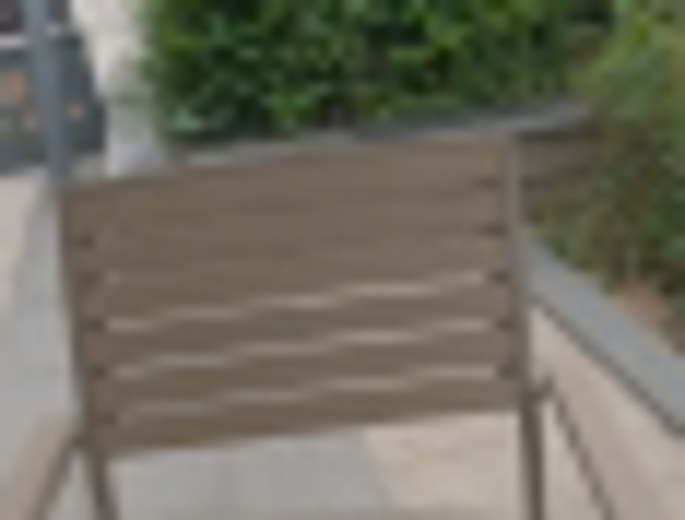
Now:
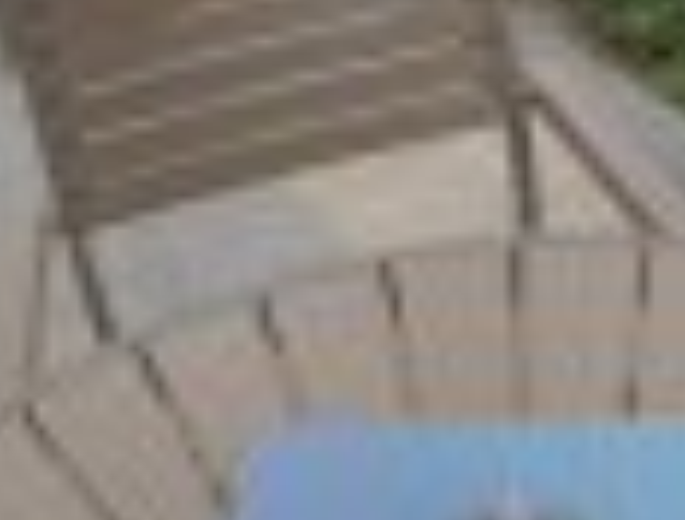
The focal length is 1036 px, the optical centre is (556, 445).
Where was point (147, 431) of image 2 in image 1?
out of view
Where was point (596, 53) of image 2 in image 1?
out of view
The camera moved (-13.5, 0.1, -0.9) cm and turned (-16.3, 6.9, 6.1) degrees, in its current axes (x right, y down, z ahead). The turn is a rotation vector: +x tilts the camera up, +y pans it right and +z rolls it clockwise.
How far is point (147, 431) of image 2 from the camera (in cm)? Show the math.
Match in image 1: out of view, so can't triangulate
Estimated depth ≈ 48.9 cm
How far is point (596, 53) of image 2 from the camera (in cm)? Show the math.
Match in image 1: out of view, so can't triangulate
Estimated depth ≈ 236.8 cm
